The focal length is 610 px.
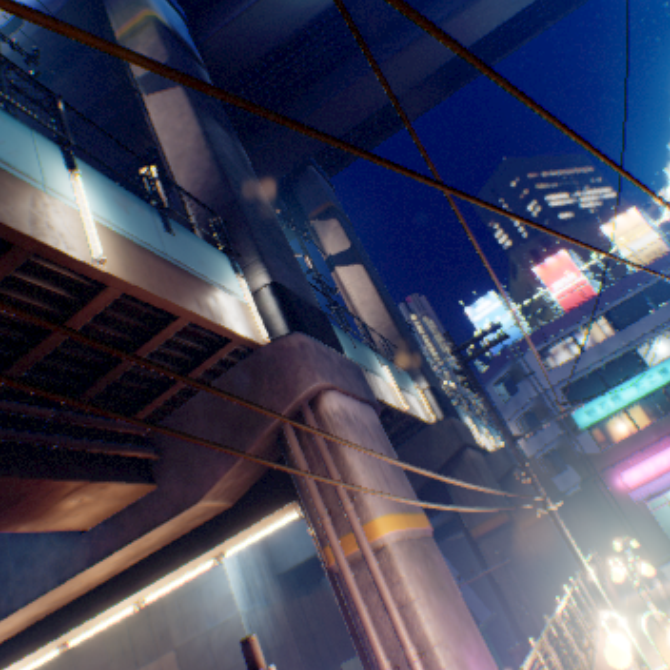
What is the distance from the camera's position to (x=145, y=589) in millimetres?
14851

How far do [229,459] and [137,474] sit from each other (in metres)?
1.98

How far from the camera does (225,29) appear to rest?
2294 centimetres

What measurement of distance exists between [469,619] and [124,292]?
9664 mm

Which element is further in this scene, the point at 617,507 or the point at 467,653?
the point at 617,507

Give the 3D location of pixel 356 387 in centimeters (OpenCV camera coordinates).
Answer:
(54, 121, 1491)

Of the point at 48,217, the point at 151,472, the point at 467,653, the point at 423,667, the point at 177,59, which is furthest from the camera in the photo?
the point at 177,59

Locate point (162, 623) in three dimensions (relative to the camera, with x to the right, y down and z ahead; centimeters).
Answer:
(-652, 1082, 2420)

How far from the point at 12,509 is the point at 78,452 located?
1.43 m

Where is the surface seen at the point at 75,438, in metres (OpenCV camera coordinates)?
(-4.77, 1.86, 11.48)

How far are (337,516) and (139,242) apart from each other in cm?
643

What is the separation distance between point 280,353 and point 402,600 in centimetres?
528

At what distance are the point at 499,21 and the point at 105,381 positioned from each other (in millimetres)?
26253

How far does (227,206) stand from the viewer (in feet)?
50.6

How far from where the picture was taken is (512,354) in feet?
142

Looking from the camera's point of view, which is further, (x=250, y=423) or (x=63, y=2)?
(x=63, y=2)

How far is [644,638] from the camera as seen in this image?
61.4 feet

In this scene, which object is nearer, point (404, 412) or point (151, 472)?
point (151, 472)

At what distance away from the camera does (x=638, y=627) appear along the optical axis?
2076 centimetres

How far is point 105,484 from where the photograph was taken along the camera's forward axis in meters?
12.3

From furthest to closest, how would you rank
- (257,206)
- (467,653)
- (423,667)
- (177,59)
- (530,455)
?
(530,455), (177,59), (257,206), (467,653), (423,667)

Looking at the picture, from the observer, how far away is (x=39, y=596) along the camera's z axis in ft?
45.9

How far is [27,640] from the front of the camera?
15.6m
